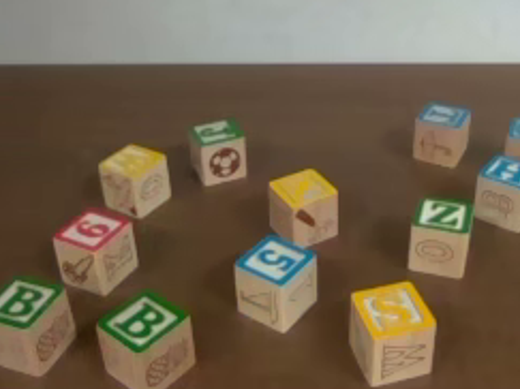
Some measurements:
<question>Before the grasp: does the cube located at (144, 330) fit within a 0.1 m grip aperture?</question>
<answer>yes</answer>
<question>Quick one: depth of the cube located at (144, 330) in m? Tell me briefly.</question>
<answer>From the lens, the cube located at (144, 330) is about 0.301 m away.</answer>
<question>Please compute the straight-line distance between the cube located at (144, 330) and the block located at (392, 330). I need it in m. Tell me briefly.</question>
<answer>Straight-line distance, the cube located at (144, 330) to the block located at (392, 330): 0.107 m.</answer>
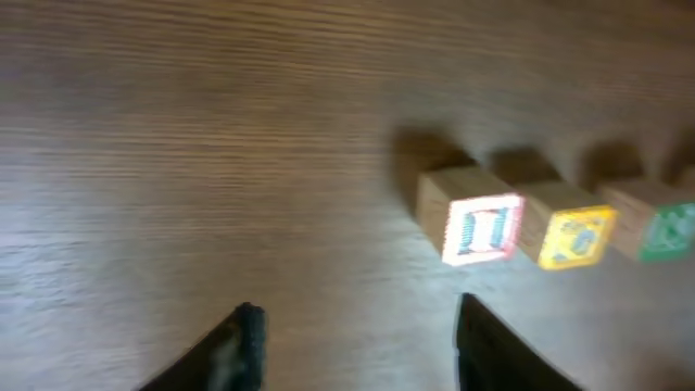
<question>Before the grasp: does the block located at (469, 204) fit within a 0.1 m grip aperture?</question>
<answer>yes</answer>
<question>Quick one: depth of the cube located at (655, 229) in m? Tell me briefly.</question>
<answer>From the lens, the cube located at (655, 229) is about 0.163 m away.</answer>
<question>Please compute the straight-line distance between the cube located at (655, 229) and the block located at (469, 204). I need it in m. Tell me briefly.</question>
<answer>Straight-line distance, the cube located at (655, 229) to the block located at (469, 204): 0.101 m.</answer>
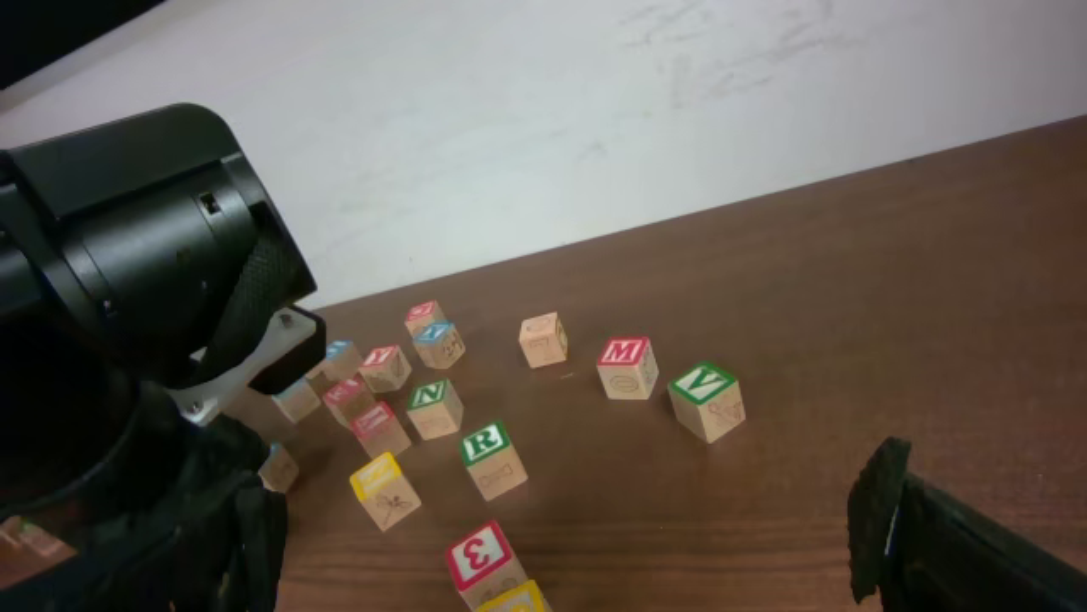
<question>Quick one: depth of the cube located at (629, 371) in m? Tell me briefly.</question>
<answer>From the lens, the cube located at (629, 371) is about 0.364 m away.</answer>
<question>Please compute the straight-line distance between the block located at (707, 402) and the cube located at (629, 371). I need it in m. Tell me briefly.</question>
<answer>Straight-line distance, the block located at (707, 402) to the cube located at (629, 371): 0.067 m.</answer>
